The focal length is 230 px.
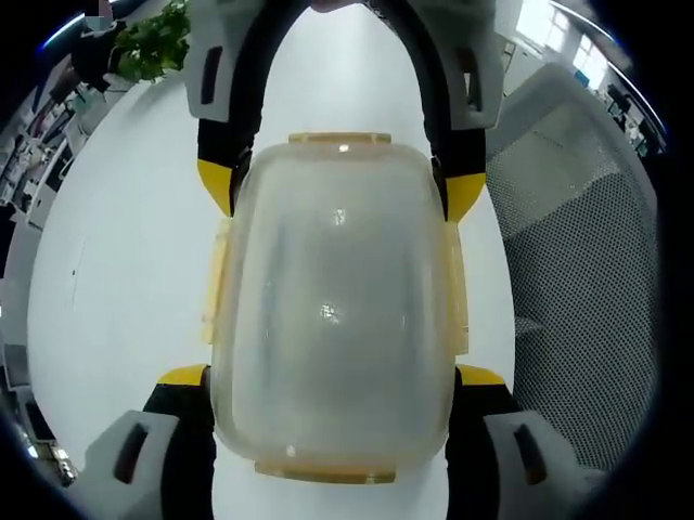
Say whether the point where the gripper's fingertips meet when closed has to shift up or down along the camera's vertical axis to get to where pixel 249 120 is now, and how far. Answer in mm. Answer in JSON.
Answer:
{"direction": "up", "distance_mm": 113}

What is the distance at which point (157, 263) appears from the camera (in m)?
0.175

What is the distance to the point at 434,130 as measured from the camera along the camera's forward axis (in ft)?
0.257

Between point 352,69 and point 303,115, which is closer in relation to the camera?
point 303,115

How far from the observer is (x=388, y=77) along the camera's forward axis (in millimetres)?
270

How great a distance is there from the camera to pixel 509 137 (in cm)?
18.2

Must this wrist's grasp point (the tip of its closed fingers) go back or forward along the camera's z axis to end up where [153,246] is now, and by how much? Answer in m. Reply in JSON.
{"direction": "forward", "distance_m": 0.058}

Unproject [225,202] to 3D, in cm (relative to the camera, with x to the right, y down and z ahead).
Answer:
(-6.6, -3.3, 11.6)

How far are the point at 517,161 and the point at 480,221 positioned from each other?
0.100 meters

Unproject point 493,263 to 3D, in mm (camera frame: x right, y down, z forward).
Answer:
(134, 2, 169)

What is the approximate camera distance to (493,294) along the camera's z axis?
0.524 ft

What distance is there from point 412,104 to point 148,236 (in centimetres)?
36.1

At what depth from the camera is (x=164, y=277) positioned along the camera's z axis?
0.558 feet

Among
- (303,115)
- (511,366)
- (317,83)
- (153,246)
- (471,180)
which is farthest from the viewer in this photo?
(317,83)

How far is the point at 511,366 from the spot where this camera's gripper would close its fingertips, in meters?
0.150

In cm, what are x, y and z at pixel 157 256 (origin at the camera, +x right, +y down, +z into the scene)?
(-18.4, -0.5, 17.8)

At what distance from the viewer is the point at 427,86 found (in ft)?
0.213

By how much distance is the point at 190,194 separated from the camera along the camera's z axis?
7.90 inches

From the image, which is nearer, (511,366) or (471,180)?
(471,180)

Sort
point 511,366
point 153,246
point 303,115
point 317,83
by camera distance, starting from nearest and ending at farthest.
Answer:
point 511,366 → point 153,246 → point 303,115 → point 317,83

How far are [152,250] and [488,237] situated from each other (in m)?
0.330

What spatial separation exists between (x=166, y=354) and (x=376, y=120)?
32.2 cm

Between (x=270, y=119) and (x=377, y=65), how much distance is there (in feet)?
0.757

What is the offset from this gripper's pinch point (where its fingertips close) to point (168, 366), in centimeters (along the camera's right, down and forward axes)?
(-14.8, 4.2, 1.9)

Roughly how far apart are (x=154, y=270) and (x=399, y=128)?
0.302m

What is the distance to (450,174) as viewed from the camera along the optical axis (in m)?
0.090

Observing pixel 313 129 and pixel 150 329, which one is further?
pixel 313 129
